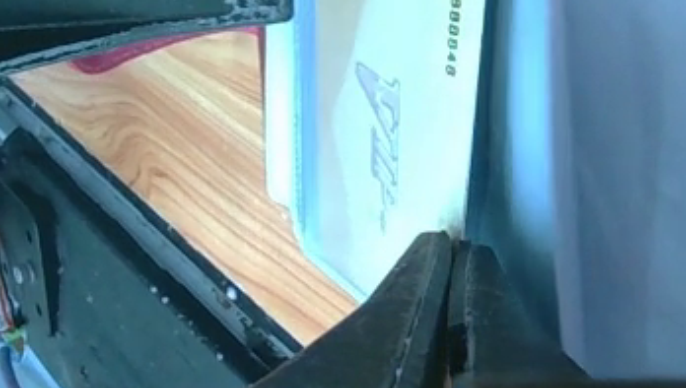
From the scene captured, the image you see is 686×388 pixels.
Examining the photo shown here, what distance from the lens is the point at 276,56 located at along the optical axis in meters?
0.20

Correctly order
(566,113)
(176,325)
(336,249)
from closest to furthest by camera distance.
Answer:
(566,113) < (336,249) < (176,325)

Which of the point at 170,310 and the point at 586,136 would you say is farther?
the point at 170,310

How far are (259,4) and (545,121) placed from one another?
77 millimetres

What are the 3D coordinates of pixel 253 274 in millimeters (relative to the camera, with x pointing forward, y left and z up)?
(263, 25, -24)

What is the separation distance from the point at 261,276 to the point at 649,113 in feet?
0.52

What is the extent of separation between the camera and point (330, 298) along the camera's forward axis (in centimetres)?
23.1

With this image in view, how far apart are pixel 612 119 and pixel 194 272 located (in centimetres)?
20.9

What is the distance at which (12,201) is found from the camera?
0.41m

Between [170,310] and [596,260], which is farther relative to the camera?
[170,310]

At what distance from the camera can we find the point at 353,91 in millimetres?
169

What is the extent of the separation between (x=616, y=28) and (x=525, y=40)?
1.5cm

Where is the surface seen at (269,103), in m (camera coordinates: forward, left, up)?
(0.208, 0.017, 0.022)

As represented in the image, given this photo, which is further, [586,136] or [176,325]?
[176,325]

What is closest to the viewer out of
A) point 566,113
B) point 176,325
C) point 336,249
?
point 566,113

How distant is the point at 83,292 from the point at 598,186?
11.81 inches

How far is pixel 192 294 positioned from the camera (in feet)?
1.05

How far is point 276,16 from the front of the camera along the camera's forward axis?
0.18m

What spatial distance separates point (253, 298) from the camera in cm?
26.7

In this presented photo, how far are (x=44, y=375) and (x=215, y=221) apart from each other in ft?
0.80

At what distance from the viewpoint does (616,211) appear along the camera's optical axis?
0.432ft

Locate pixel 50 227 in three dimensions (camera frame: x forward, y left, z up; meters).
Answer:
(0.393, 0.124, -0.014)

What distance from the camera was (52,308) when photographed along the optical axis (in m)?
0.41
